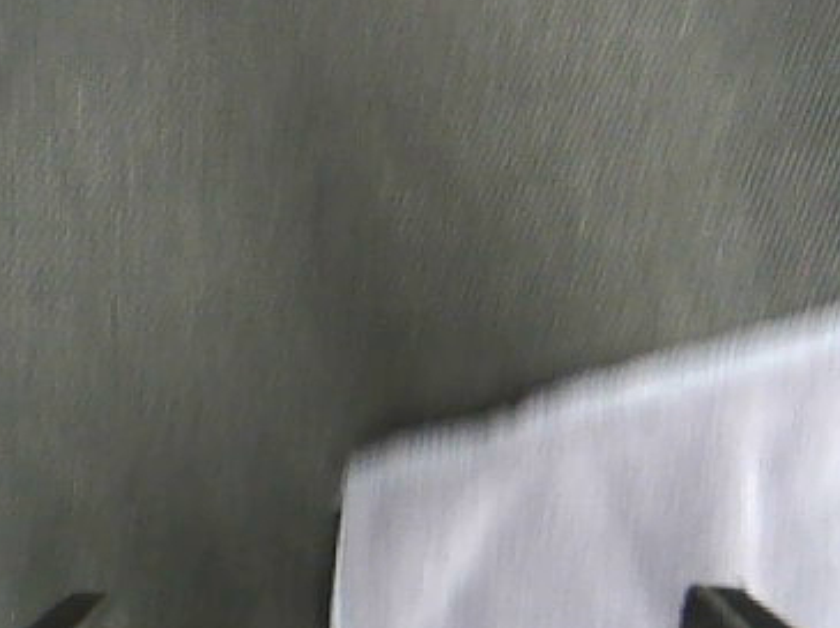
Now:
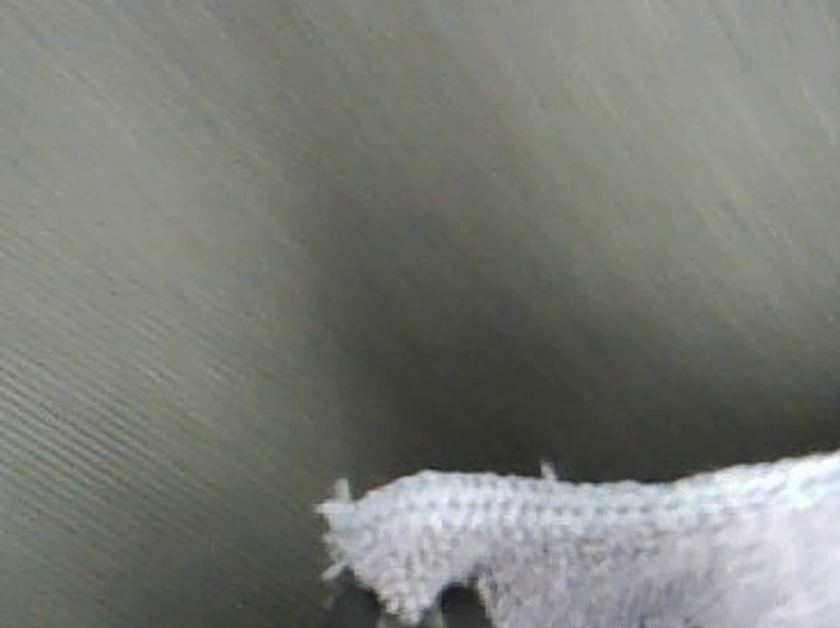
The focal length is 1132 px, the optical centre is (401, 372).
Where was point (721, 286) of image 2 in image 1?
[579, 136]
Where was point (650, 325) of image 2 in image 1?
[522, 166]
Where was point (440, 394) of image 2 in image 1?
[355, 217]
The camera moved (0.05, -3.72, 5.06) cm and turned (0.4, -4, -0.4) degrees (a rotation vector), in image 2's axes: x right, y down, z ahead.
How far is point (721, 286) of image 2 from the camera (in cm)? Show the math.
In image 1: (579, 136)
Lens distortion: small
Without the rotation = (579, 136) rotated by (-0.4, 4, 0.4) degrees = (662, 143)
Disparity in y = 143 - 286 = -143 px
Pixels from centre = 143 - 372 = -229 px
Depth = (focal length * move down - pixels from centre * move ahead) / disparity = (1132 * (-3.72) - (-229) * 5.06) / (-143) = (-4211.04 - (-1158.74)) / (-143) = -3052.3 / (-143) = 21.3 cm
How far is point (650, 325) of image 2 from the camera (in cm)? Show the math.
In image 1: (522, 166)
Lens distortion: small
Without the rotation = (522, 166) rotated by (-0.4, 4, 0.4) degrees = (604, 173)
Disparity in y = 173 - 325 = -152 px
Pixels from centre = 173 - 372 = -199 px
Depth = (focal length * move down - pixels from centre * move ahead) / disparity = (1132 * (-3.72) - (-199) * 5.06) / (-152) = (-4211.04 - (-1006.94)) / (-152) = -3204.1 / (-152) = 21.1 cm
